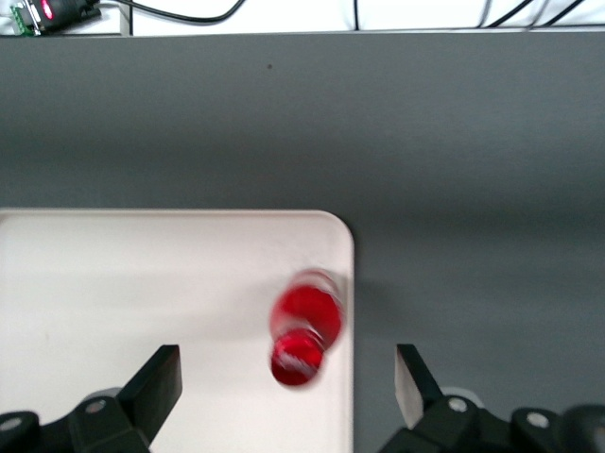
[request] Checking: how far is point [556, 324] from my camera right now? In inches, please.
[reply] 13.8 inches.
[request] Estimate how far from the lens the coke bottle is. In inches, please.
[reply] 8.1 inches.
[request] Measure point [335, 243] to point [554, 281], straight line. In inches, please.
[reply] 8.5 inches.
